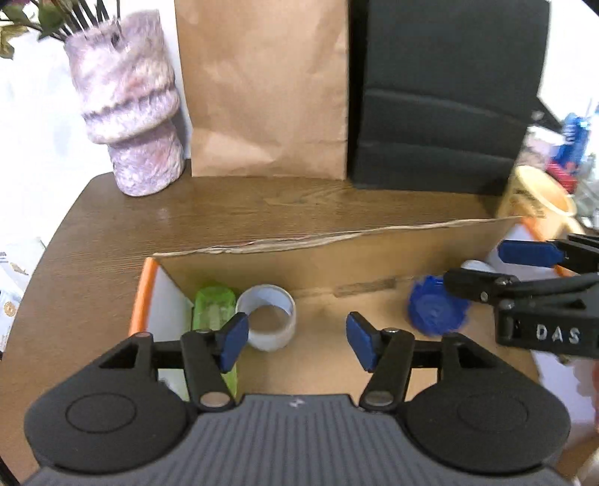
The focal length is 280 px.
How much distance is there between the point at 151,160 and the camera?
312 millimetres

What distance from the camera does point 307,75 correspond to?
0.271m

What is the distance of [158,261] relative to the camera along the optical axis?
0.180 m

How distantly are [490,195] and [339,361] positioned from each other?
0.346 m

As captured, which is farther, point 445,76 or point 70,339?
point 445,76

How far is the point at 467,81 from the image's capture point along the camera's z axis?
9.18 inches

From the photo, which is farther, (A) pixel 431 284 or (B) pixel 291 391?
(A) pixel 431 284

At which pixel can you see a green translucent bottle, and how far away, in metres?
(213,310), 0.200 metres

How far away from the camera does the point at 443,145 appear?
29.8 cm

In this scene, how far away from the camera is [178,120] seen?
13.37 inches

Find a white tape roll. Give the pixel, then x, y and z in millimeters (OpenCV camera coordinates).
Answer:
[268,318], at (-24, 55, 220)

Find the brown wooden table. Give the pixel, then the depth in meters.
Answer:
(112, 232), 0.295 meters

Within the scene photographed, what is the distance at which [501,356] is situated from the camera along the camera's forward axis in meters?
0.187

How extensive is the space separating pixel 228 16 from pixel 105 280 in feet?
1.062

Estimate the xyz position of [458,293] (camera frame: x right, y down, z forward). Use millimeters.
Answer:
(99, 27, 152)

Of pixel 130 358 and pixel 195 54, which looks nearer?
pixel 130 358

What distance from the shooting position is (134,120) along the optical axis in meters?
0.253

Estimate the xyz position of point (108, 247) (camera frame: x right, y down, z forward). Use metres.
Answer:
(-0.226, -0.003, 0.278)

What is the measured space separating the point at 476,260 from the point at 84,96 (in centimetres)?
46.8

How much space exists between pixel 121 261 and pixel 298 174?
0.240 m
